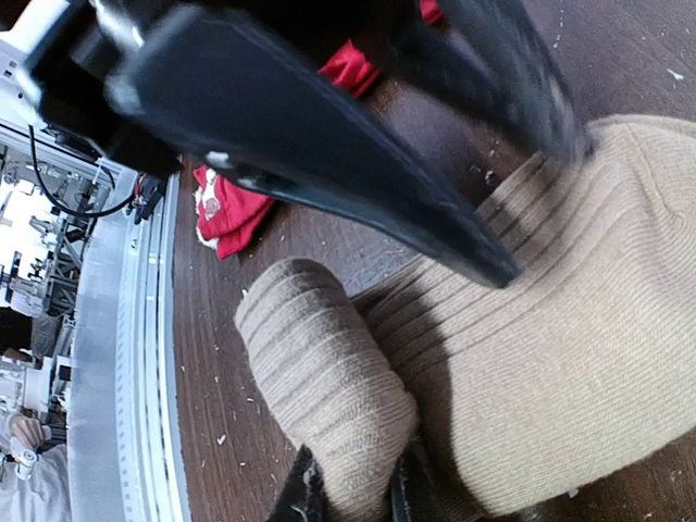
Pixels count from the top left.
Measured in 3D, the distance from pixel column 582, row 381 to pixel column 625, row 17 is ten centimetres.
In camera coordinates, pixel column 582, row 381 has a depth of six centimetres.
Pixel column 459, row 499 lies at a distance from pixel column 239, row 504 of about eleven centimetres.
